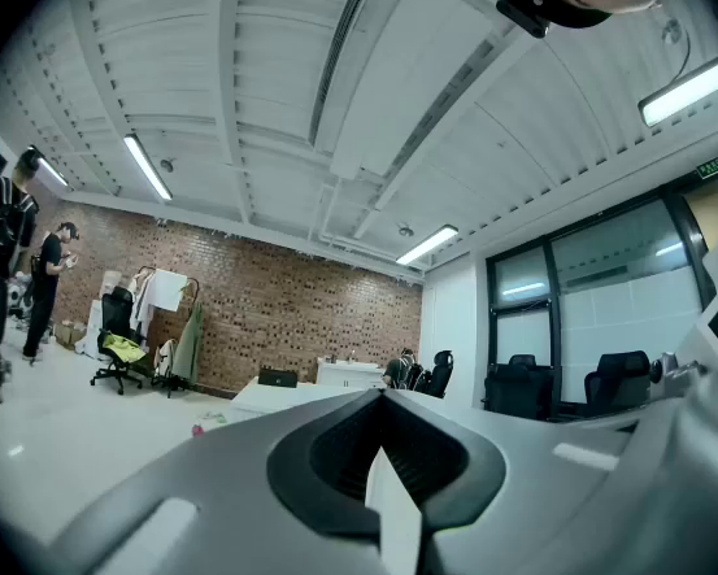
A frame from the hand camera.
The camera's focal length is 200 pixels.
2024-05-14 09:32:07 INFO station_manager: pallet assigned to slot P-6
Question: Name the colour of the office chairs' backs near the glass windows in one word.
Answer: Black

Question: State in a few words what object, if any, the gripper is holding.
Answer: Nothing that can be clearly seen

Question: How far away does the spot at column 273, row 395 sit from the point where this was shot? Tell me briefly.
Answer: Roughly 0.92 meters from the viewpoint.

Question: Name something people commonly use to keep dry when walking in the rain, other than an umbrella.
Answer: A raincoat

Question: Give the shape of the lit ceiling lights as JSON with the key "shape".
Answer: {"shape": "long rectangle"}

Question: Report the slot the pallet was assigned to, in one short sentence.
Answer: The pallet was assigned to slot P-6.

